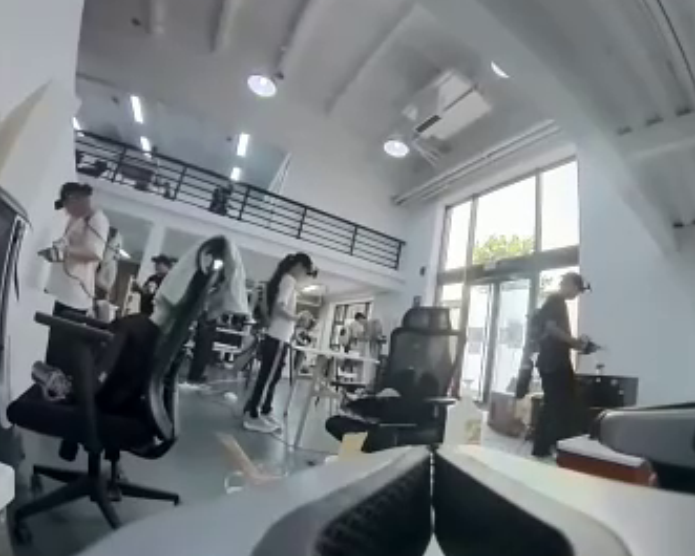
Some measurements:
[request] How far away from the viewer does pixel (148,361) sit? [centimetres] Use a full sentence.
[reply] Looking through the camera, pixel (148,361) is about 103.9cm away.
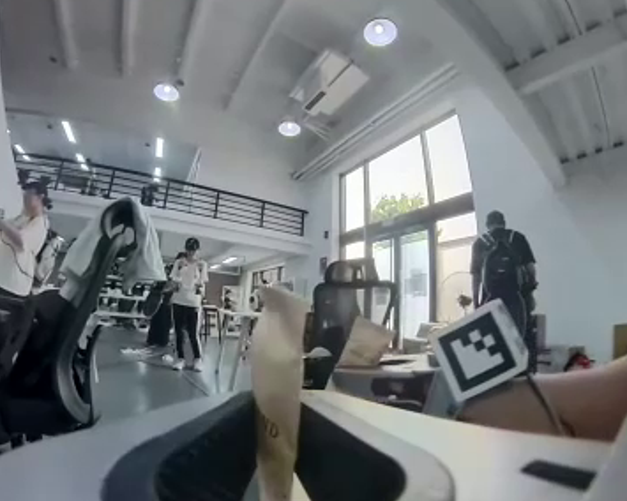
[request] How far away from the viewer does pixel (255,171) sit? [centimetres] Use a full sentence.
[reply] Looking through the camera, pixel (255,171) is about 670.0cm away.
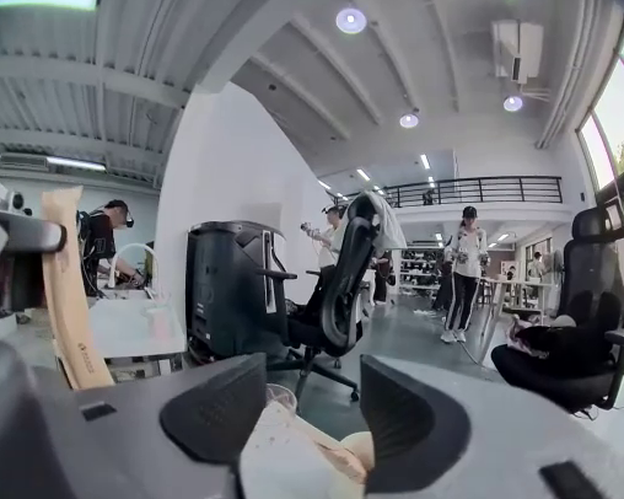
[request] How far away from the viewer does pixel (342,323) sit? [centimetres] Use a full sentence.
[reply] Looking through the camera, pixel (342,323) is about 87.9cm away.
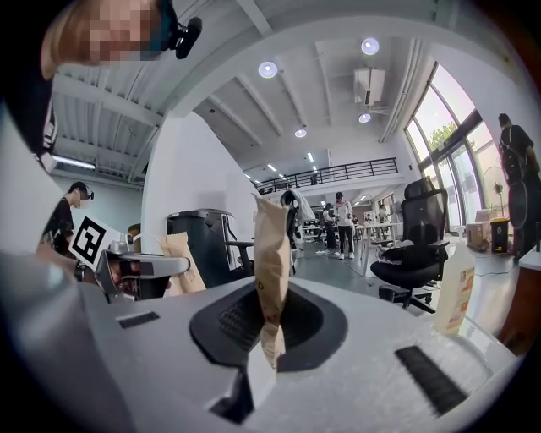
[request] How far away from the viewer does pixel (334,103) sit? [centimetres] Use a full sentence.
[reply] Looking through the camera, pixel (334,103) is about 407.7cm away.
